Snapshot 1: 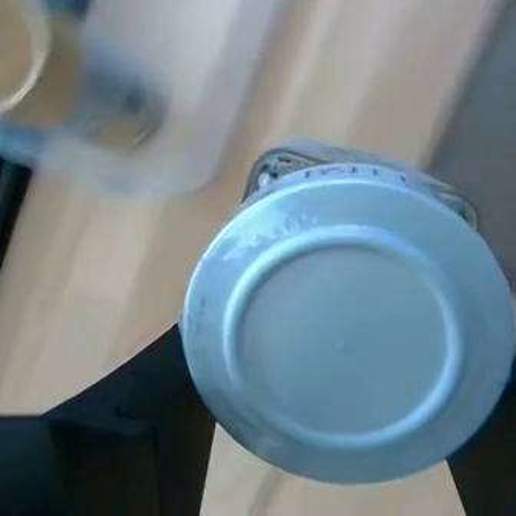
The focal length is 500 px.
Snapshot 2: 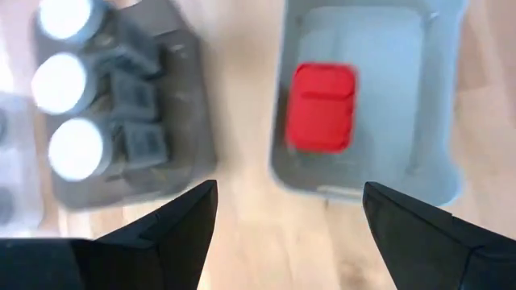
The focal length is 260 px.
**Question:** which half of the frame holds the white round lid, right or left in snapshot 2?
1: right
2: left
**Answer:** 2

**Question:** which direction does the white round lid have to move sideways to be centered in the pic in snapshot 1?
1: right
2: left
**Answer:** 2

